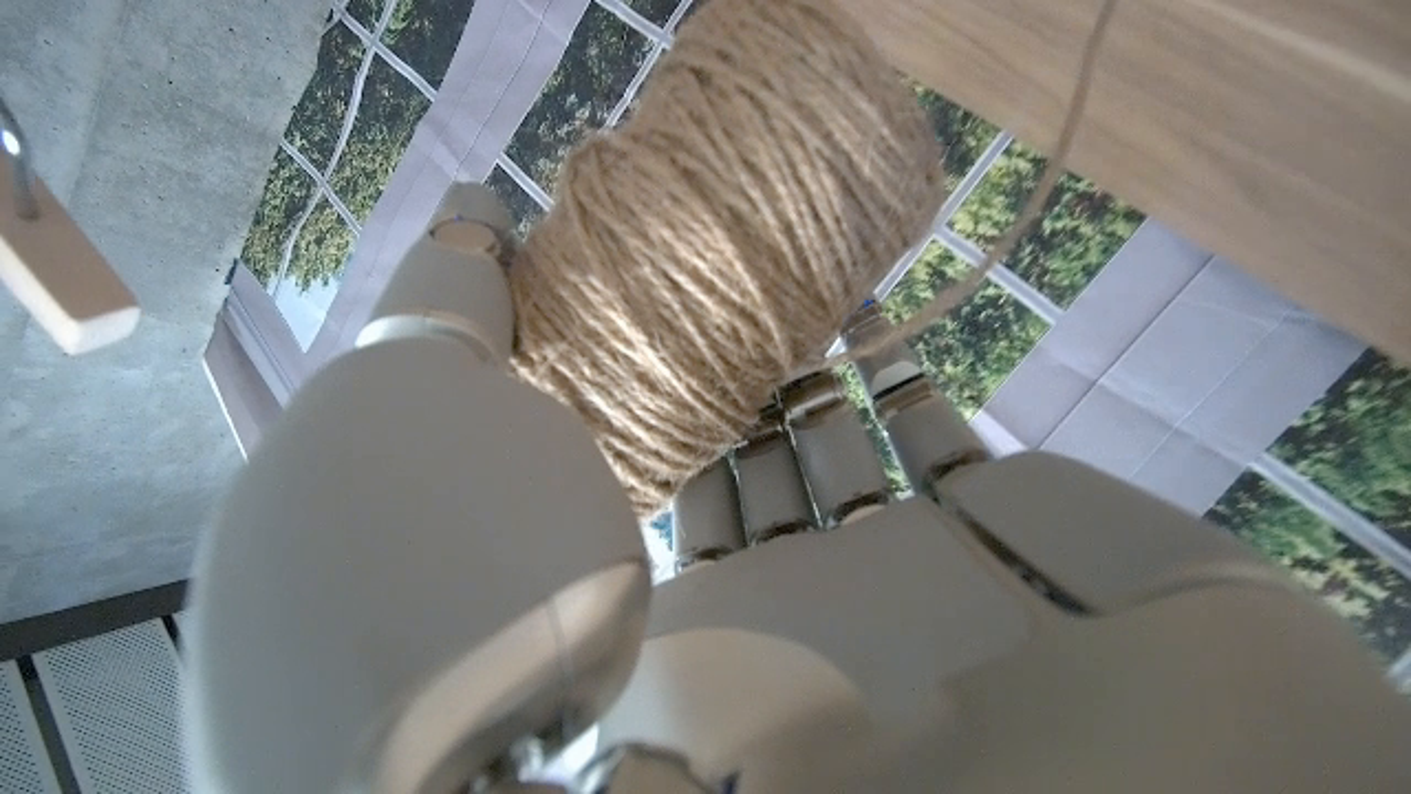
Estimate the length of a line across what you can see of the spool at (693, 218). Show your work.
Physical span ≈ 6.0 cm
Edge pixels: (596, 133), (833, 341)
Span in pixels = √((833 - 596)² + (341 - 133)²) = 315 px
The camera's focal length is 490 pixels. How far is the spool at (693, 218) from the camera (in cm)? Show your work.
Distance = focal length × physical span / span in pixels = 490 × 6.0 / 315 = 9.3 cm
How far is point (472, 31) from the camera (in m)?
0.62
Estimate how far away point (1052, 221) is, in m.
0.39
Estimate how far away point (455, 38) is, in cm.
62.7
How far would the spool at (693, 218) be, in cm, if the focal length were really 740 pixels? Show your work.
Distance = focal length × physical span / span in pixels = 740 × 6.0 / 315 = 14.1 cm
